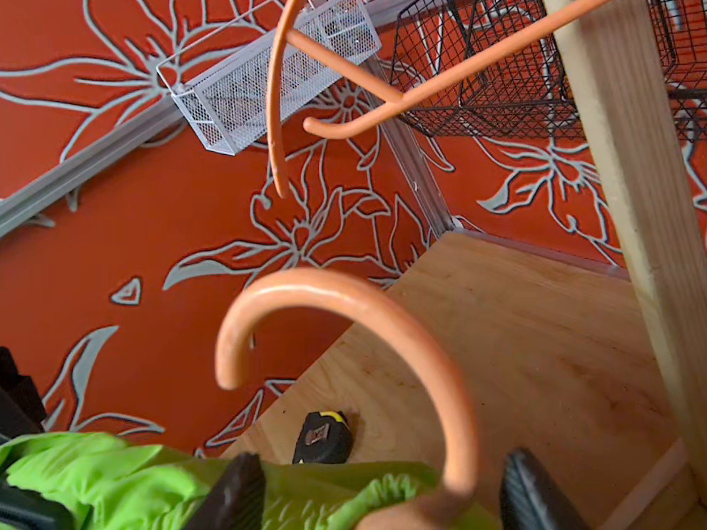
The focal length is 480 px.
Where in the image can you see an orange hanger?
(419,348)

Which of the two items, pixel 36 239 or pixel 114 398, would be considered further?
pixel 114 398

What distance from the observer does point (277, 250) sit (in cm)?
79.6

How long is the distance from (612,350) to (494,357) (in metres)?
0.140

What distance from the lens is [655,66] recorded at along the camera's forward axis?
224 millimetres

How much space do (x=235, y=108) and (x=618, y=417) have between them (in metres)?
0.518

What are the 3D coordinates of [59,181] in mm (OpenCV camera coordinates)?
(-365, -101, 616)

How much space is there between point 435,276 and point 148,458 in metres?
0.660

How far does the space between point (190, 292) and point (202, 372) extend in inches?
4.76

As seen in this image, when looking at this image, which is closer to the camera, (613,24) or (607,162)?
(613,24)

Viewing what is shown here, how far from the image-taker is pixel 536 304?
0.645 m

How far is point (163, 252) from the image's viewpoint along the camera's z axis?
0.711 metres

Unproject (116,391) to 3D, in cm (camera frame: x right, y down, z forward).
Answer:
(-33.0, 16.0, 72.4)

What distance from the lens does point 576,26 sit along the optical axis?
203 mm

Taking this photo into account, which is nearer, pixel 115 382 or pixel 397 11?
pixel 397 11

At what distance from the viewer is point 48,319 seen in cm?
66.0

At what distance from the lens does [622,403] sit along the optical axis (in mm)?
487

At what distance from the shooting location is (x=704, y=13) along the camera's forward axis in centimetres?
36.0
